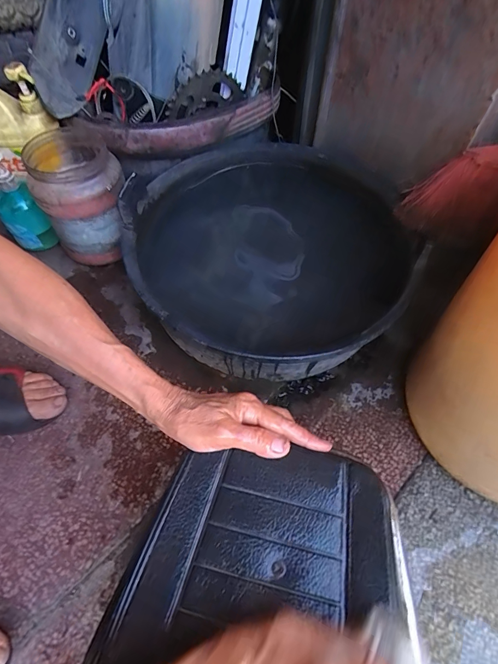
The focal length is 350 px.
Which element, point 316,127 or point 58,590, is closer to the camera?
point 58,590

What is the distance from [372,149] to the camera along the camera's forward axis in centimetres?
63.0

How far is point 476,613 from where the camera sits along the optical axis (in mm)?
398

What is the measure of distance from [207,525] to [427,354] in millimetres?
318

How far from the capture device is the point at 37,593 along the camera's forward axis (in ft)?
1.27

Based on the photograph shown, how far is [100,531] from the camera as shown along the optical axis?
1.374 ft

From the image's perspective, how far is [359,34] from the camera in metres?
0.49

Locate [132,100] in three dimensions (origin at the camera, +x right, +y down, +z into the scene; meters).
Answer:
(-0.188, -0.371, 0.567)

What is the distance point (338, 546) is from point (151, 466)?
0.868 ft

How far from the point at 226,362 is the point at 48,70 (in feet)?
1.73

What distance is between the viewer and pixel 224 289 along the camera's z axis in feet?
1.96

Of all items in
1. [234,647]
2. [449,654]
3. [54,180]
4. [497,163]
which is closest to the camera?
[234,647]

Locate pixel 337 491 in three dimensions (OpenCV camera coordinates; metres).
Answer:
(0.076, 0.138, 0.302)

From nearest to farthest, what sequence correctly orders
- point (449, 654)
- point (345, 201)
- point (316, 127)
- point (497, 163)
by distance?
point (449, 654), point (497, 163), point (345, 201), point (316, 127)

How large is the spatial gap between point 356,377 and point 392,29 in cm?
46.8

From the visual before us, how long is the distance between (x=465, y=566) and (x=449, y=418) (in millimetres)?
185

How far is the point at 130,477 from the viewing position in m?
0.45

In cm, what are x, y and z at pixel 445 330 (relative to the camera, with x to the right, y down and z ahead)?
(21.8, -0.1, 39.1)

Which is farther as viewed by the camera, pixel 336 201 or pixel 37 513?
pixel 336 201

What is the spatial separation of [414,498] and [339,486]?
22.5cm

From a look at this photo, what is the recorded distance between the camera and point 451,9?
0.39 metres

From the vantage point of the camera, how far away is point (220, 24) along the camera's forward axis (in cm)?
55.8
